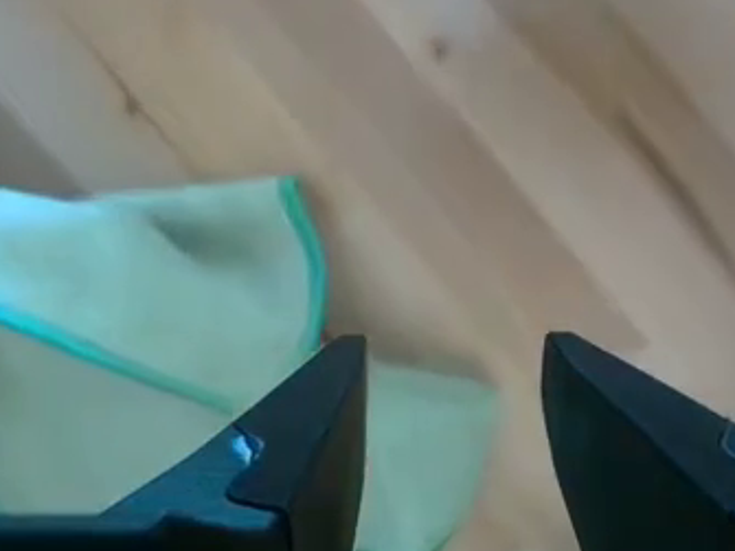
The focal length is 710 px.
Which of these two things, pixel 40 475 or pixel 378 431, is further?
pixel 40 475

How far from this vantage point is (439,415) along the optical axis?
0.252 metres

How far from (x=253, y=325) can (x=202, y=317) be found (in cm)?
1.7

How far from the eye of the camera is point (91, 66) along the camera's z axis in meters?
0.272

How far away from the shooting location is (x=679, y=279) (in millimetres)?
238

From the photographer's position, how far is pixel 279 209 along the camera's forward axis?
0.260 meters

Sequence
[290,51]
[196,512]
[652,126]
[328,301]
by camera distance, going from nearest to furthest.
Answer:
[196,512] → [652,126] → [290,51] → [328,301]

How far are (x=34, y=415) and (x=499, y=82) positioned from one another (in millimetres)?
211

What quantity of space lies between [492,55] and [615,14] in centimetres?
4.0

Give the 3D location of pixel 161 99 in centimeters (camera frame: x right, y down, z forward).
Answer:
(-7.7, -6.6, 26.8)

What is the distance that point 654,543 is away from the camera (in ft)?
0.239

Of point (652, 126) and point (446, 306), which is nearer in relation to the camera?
point (652, 126)

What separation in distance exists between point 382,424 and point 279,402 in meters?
0.176

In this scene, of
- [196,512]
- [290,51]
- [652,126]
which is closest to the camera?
[196,512]

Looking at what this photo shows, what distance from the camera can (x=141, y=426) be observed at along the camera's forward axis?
0.278 metres

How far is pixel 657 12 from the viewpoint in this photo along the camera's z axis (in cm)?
21.1

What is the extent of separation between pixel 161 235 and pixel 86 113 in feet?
0.214

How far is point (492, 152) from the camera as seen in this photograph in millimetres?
241

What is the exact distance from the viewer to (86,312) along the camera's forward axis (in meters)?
0.241

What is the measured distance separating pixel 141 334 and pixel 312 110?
0.096 meters

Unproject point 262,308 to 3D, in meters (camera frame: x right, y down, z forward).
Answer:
(-0.035, 0.011, 0.242)

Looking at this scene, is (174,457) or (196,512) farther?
(174,457)

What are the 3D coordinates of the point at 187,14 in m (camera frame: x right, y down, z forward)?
(-0.064, -0.093, 0.254)
